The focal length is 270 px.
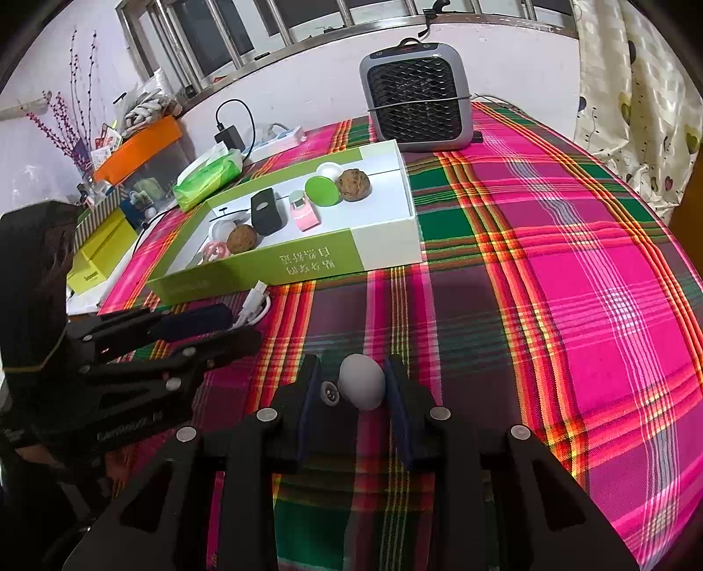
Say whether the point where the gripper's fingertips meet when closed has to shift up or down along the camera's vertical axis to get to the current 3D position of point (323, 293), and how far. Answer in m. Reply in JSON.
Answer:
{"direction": "up", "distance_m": 0.037}

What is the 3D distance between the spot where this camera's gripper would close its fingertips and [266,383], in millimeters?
52

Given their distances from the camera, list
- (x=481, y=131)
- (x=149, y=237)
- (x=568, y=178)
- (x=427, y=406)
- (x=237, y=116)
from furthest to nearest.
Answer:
(x=237, y=116), (x=149, y=237), (x=481, y=131), (x=568, y=178), (x=427, y=406)

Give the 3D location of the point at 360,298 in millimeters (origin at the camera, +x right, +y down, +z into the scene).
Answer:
(6, 3, 164)

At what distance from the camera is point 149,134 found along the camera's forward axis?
16.53 inches

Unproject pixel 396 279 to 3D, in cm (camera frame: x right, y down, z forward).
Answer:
(2.9, -1.0, 16.5)

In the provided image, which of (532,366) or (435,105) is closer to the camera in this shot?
(532,366)

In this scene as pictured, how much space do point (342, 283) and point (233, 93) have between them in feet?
2.077

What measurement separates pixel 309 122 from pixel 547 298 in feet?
2.016

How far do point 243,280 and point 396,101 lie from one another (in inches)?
9.43

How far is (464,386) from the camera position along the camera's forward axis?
0.364ft

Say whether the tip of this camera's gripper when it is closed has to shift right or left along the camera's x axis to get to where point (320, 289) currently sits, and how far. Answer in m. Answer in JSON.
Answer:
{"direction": "left", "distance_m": 0.020}

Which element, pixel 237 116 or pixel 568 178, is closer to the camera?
pixel 568 178

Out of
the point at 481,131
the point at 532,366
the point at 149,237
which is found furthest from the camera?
the point at 149,237

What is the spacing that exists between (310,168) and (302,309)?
0.168 metres

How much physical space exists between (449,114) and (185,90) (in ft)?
2.327

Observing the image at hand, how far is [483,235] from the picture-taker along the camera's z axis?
16.7 centimetres

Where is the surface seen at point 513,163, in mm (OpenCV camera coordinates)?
(170, -136, 218)

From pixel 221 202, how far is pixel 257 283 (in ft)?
0.614

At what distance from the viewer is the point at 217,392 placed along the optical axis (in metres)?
0.147

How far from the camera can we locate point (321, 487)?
0.320 ft

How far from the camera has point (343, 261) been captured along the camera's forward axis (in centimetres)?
16.8

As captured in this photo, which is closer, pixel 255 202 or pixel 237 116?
pixel 255 202

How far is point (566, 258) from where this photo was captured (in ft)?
0.435

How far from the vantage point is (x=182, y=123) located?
1.739 ft

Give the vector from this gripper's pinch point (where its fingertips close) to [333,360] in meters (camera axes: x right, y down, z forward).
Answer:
(-0.010, -0.001, 0.012)

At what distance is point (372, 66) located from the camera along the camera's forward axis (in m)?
0.210
